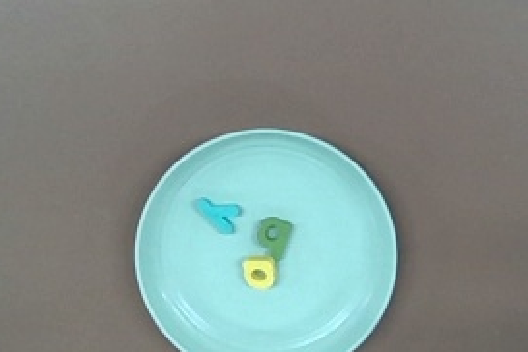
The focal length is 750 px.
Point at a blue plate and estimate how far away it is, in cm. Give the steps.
Position in the image: (248, 329)
Opposite edges: (136, 256), (395, 256)
Span in the image = 395 - 136 = 259 px
True span ≈ 19.7 cm
Depth = focal length * true span / span in the image = 750 * 19.7 / 259 = 57.0 cm
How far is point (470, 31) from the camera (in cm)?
55.4
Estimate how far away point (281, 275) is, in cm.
58.8
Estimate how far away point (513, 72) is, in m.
0.558
